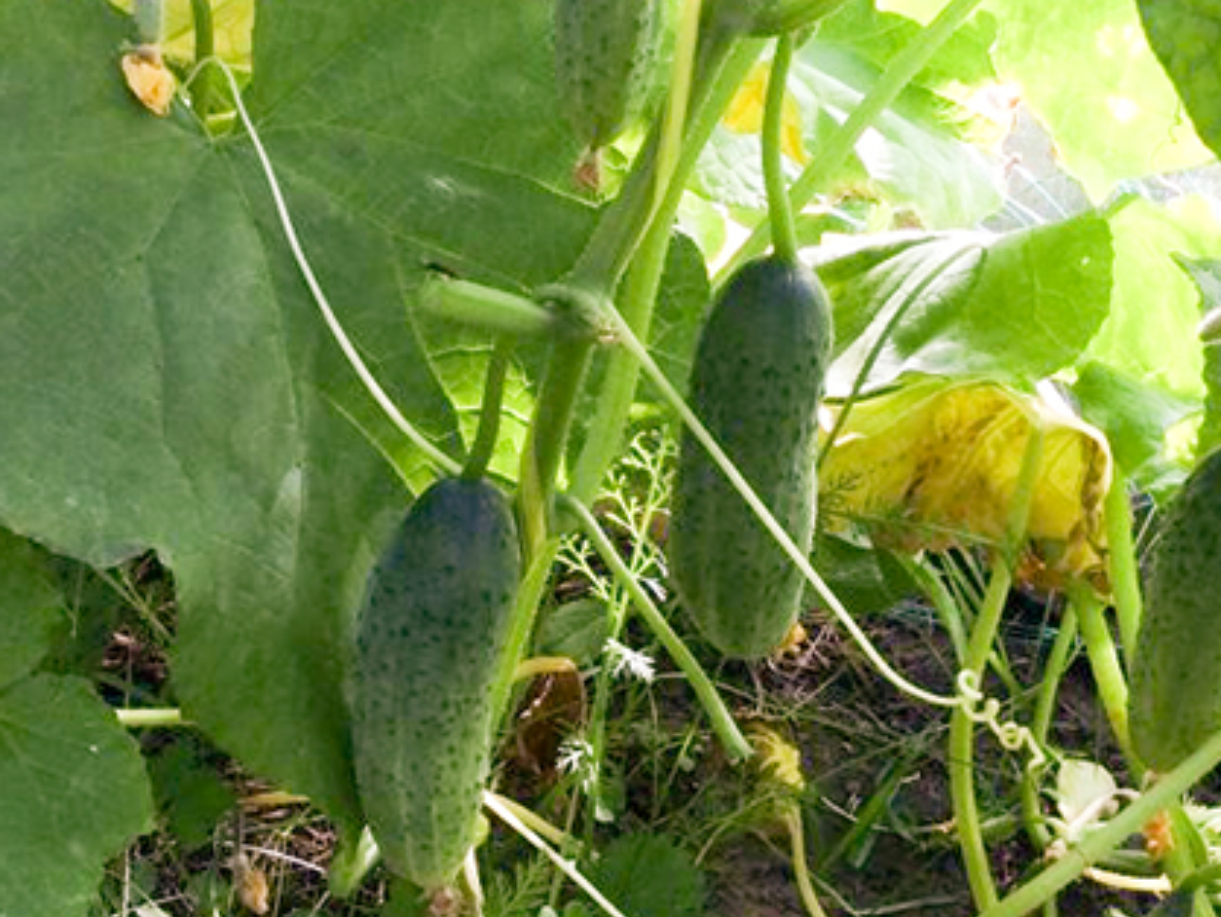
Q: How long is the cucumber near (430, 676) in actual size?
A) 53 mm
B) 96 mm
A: B
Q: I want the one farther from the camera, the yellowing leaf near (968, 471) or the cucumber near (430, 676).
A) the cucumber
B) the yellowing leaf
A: B
